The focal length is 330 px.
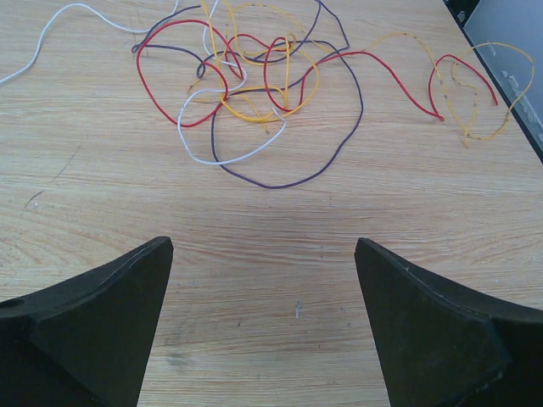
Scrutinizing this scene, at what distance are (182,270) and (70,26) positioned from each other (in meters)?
0.288

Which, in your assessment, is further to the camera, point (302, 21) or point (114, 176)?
point (302, 21)

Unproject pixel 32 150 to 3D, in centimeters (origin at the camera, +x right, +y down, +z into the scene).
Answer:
(-18.1, -4.1, 24.8)

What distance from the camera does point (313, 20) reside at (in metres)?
0.377

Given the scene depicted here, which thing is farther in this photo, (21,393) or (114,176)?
(114,176)

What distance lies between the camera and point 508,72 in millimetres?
423

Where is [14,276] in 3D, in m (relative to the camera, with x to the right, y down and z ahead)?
(-0.156, 0.043, 0.199)

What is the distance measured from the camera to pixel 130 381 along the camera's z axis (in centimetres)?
10.7

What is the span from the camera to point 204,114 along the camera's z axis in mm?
284

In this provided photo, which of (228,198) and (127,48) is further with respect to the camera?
(127,48)

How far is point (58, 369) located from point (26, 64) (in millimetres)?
325

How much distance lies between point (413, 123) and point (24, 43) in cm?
37.0

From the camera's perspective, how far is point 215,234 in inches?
8.94

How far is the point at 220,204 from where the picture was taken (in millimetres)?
240

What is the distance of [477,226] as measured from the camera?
0.826 feet

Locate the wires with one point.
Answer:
(254, 93)

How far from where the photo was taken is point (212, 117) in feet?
0.928

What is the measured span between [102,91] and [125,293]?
24.6cm
